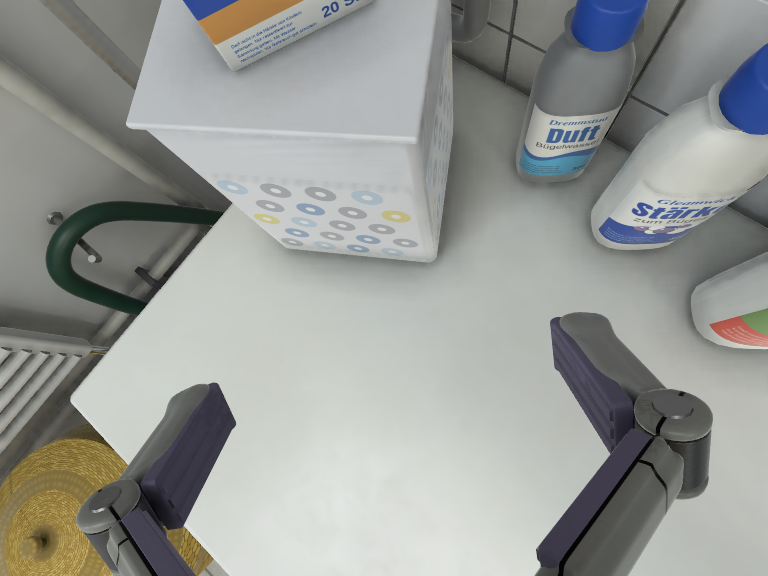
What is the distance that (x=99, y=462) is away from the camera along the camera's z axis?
2.625 feet

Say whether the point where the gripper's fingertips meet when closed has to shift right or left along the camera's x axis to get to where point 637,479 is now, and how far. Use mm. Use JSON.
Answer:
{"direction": "right", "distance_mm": 40}

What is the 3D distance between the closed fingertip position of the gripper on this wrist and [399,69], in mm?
156

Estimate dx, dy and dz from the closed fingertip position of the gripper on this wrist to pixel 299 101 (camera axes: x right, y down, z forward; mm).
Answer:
(-41, -114, 94)

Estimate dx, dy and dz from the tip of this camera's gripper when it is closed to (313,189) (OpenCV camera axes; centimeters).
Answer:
(-4.4, -8.5, 15.7)

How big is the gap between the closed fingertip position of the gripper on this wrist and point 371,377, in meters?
0.280

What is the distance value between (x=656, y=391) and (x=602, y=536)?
0.033 meters

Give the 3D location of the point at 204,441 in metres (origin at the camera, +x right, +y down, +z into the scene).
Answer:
(-0.046, 0.039, 0.116)

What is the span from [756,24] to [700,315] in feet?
0.649

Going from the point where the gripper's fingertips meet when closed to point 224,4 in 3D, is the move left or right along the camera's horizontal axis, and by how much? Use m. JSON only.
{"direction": "left", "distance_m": 0.069}

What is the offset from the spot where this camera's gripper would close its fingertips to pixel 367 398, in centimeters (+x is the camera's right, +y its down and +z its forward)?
(-1.4, 7.3, 27.0)

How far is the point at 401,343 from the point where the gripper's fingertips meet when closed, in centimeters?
27.8

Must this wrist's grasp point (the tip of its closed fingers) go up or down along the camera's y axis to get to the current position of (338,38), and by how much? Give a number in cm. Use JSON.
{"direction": "up", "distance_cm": 14.8}

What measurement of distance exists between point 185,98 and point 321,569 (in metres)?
0.361

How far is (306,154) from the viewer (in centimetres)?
24.1

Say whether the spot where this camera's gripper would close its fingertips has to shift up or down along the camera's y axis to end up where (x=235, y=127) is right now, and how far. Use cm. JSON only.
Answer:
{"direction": "up", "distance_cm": 10.3}

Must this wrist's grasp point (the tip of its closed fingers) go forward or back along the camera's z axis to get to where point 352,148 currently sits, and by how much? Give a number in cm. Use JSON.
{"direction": "forward", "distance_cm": 10.0}

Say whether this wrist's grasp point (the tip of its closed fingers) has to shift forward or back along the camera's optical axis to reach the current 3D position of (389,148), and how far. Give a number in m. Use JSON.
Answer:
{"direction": "forward", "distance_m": 0.094}

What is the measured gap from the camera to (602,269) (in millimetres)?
391

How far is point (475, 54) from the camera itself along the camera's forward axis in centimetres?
44.9
